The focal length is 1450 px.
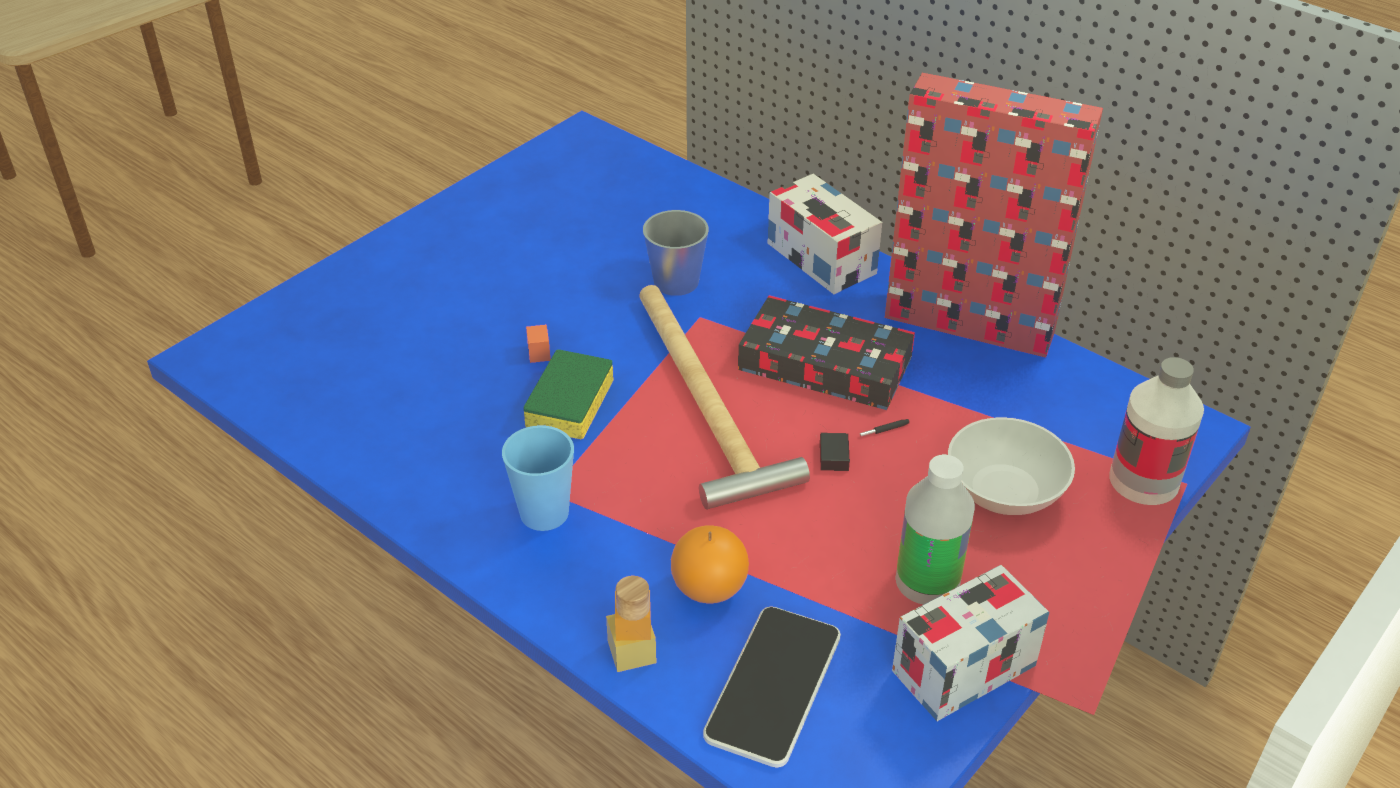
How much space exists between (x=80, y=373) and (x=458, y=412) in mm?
1405

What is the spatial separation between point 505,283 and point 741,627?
0.584m

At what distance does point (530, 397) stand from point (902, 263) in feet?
1.445

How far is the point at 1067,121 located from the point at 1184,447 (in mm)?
341

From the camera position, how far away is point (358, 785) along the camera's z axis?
201.0 centimetres

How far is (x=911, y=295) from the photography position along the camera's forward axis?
1638mm

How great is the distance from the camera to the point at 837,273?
1.687 metres

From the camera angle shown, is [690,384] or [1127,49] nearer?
[690,384]

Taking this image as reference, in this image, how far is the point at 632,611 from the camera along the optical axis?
4.098 feet

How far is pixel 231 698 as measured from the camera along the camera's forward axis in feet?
6.948

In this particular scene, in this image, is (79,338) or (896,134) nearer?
(896,134)

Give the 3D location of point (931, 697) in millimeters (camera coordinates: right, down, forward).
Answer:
(201, 263, 1252)

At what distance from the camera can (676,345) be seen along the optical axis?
160.0 centimetres

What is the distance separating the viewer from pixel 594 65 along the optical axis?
348.6 centimetres

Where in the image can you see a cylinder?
(632, 598)

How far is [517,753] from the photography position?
6.721 ft

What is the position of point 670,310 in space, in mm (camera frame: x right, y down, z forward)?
(-34, -95, 1651)

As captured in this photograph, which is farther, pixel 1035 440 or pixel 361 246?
pixel 361 246
